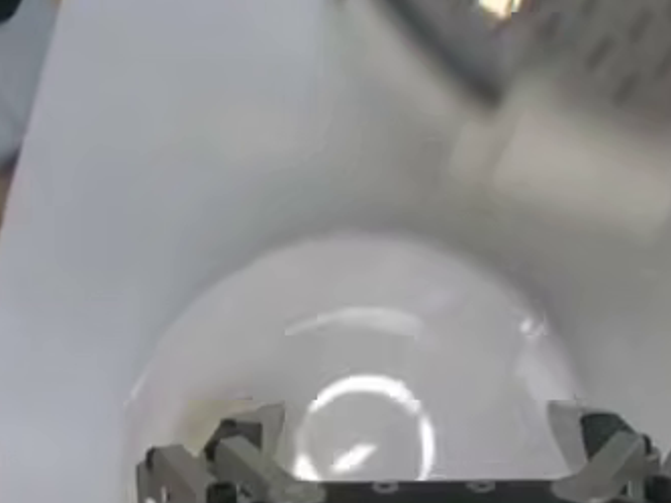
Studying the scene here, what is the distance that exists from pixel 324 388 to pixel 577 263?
20.2 centimetres

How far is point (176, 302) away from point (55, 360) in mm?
85

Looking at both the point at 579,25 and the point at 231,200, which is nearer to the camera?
the point at 579,25

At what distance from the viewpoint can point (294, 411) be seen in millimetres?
453

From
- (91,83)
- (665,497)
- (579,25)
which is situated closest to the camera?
(665,497)

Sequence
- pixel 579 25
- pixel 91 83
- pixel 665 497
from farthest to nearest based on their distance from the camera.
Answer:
pixel 91 83
pixel 579 25
pixel 665 497

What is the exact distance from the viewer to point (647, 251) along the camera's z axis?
0.475 m

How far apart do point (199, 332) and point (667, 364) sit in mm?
342

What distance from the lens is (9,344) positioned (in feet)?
1.440

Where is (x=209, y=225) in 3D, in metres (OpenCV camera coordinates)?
(-0.082, -0.017, 0.447)

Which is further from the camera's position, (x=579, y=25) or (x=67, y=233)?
(x=67, y=233)

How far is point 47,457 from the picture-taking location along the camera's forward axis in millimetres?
444

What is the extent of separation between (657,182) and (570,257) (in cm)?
8.7

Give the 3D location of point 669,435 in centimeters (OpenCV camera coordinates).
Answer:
(25.4, 14.0, 48.3)

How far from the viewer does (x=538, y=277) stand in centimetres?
46.8

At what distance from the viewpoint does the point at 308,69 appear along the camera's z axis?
449 mm

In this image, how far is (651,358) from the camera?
18.86 inches

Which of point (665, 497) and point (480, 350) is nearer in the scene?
point (665, 497)

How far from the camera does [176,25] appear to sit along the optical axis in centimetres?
44.2

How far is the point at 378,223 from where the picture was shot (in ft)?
1.499

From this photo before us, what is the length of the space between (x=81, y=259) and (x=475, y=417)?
11.26 inches

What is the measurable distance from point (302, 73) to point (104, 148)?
0.449 feet

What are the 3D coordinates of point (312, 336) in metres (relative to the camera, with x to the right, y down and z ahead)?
(-0.015, 0.057, 0.451)
